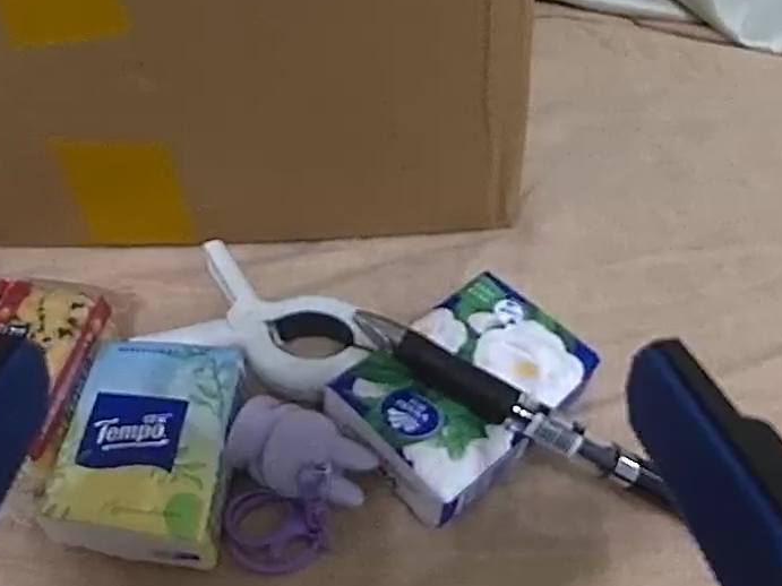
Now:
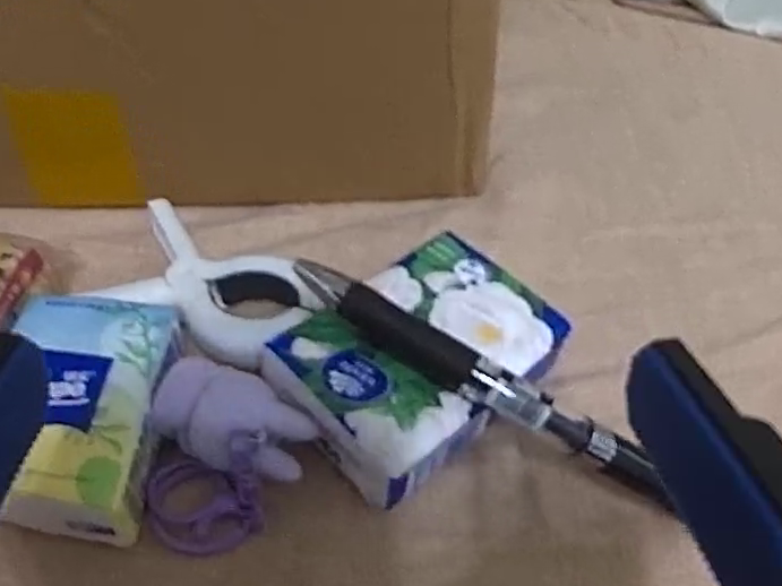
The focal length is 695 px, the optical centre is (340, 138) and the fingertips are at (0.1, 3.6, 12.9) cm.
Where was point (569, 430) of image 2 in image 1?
[599, 456]
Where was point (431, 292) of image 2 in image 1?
[474, 333]
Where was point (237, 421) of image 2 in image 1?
[304, 455]
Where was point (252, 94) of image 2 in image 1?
[300, 143]
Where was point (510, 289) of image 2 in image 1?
[545, 326]
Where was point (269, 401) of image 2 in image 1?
[333, 435]
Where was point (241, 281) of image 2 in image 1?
[297, 320]
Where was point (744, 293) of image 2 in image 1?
[754, 317]
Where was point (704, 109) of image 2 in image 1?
[719, 132]
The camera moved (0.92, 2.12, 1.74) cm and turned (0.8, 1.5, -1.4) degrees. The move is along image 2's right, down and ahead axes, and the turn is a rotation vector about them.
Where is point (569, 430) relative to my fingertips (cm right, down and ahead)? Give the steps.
Same point in image 1: (599, 456)
Lens distortion: too large to triangulate
Depth: about 15.6 cm
Right of the camera: about 5.7 cm
Down from the camera: about 7.3 cm
From the fingertips = (right, down, depth) - fingertips = (5.7, 7.3, 15.6) - (0.1, 3.6, 12.9) = (5.6, 3.7, 2.7) cm
Would closing now pinch that exact spot? no
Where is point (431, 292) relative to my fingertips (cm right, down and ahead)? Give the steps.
Same point in image 1: (474, 333)
Lens distortion: too large to triangulate
Depth: about 19.2 cm
Right of the camera: about 2.6 cm
Down from the camera: about 4.4 cm
From the fingertips = (right, down, depth) - fingertips = (2.6, 4.4, 19.2) - (0.1, 3.6, 12.9) = (2.5, 0.8, 6.3) cm
Would closing now pinch that exact spot? no
